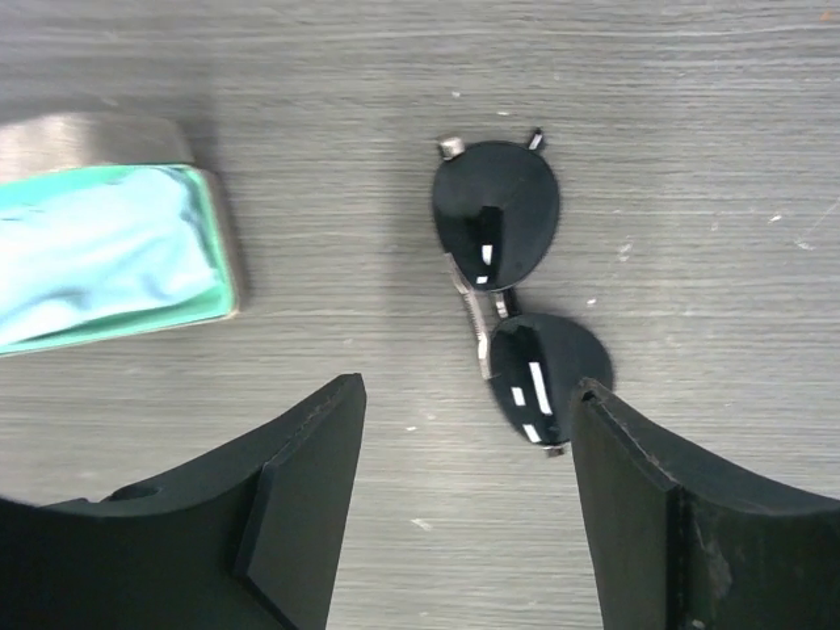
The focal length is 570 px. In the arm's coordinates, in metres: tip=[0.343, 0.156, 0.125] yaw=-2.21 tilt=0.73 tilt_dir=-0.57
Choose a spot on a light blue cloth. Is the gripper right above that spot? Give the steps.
Light blue cloth: pixel (76, 259)
Where the gripper would land: (481, 326)
Offset right in the image ~ -0.180 m
Offset up in the image ~ 0.032 m
Image right, in the arm's axes = (cos(yaw), sin(yaw)) = (cos(-2.21), sin(-2.21)) = (-0.597, -0.803)
Image up, in the arm's axes = (-sin(yaw), cos(yaw)) = (0.803, -0.597)
Move = offset right * image right + offset up * image up = -0.180 * (-0.597, -0.803) + 0.032 * (0.803, -0.597) = (0.133, 0.125) m
New position = tip + move = (0.343, 0.156) + (0.133, 0.125) = (0.476, 0.281) m
Distance to move = sqrt(0.133**2 + 0.125**2) = 0.183 m
Lined up (within 0.02 m)? 0.183 >= 0.02, so no
